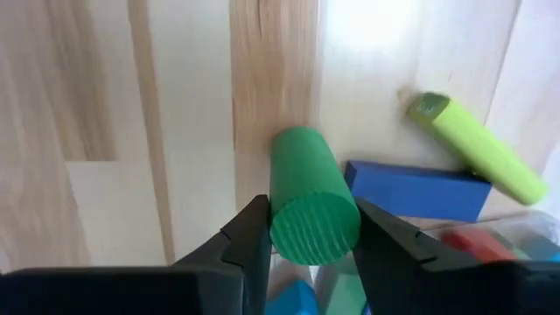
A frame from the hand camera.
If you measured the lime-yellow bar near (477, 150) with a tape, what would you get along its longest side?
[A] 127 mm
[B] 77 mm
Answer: B
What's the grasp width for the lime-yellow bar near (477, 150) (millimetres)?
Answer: 16 mm
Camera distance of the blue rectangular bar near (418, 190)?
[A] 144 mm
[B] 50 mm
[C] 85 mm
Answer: A
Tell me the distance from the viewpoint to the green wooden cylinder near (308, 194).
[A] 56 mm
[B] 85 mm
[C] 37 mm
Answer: B
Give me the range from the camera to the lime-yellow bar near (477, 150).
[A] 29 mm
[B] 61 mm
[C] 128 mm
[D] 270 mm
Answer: C
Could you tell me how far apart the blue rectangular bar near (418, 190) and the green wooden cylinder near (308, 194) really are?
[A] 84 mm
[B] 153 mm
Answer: A
